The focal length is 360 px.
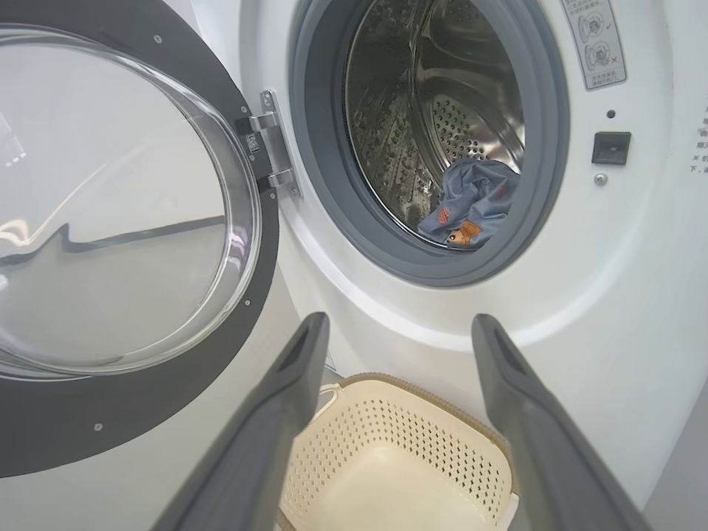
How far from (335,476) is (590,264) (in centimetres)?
49.8

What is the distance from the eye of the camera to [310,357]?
0.09 meters

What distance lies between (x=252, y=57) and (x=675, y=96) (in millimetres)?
458

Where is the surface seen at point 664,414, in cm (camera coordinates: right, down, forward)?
(26.5, 12.7, 27.3)

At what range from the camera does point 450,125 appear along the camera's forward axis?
75.5 centimetres

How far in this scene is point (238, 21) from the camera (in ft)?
1.50

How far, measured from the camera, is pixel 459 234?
0.46 m

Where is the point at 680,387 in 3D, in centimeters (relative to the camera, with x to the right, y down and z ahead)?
(26.1, 9.7, 25.6)

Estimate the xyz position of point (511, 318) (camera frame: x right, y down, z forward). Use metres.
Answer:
(0.166, 0.055, 0.371)

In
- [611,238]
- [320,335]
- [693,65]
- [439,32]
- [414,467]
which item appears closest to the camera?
[320,335]

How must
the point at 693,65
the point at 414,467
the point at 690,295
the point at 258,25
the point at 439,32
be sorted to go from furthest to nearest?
1. the point at 439,32
2. the point at 414,467
3. the point at 258,25
4. the point at 690,295
5. the point at 693,65

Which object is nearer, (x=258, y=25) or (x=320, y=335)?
(x=320, y=335)

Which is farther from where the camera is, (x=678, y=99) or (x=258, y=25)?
(x=258, y=25)

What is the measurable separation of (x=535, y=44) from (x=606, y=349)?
24.8 cm

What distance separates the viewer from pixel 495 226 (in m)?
0.45

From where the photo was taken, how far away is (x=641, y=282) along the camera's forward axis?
247mm

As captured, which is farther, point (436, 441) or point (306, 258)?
point (306, 258)

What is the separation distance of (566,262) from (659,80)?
14.7cm

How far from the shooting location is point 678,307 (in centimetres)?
23.5

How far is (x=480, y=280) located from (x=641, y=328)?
0.16 meters

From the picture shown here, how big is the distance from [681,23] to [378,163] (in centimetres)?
56.2

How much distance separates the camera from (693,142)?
19.5 cm

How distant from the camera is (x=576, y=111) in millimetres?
251
